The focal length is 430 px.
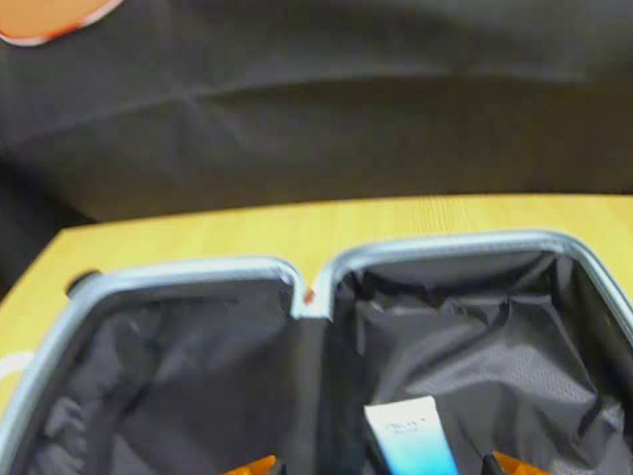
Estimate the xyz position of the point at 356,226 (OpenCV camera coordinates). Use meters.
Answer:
(0.044, -0.015, 0.469)

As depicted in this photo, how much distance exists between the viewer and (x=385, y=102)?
0.419m

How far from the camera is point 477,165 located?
0.454 metres

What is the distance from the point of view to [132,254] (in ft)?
1.575

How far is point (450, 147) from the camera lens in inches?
17.50

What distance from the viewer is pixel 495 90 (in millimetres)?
392

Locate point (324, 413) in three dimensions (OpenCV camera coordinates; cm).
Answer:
(0.2, 10.8, 21.0)

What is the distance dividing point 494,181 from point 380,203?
0.463 ft

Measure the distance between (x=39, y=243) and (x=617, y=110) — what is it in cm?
83.5

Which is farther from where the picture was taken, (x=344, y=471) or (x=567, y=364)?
(x=567, y=364)

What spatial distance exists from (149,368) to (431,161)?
0.371 metres

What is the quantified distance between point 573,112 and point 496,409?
1.226 ft

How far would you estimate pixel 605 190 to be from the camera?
1.487 feet

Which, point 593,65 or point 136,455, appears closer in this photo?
point 136,455

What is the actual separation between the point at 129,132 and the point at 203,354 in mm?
332

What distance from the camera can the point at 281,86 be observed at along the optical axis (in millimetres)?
420

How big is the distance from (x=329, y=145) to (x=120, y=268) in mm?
290

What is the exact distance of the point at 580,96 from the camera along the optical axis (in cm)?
37.6

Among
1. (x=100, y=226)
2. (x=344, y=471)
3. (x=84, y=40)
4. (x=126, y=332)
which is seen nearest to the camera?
(x=344, y=471)

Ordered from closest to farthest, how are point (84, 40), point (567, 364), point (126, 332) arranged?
1. point (567, 364)
2. point (126, 332)
3. point (84, 40)

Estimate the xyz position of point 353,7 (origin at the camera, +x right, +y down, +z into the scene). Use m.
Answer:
(0.024, -0.261, 0.360)

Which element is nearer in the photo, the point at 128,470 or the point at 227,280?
the point at 128,470

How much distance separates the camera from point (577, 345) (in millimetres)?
260
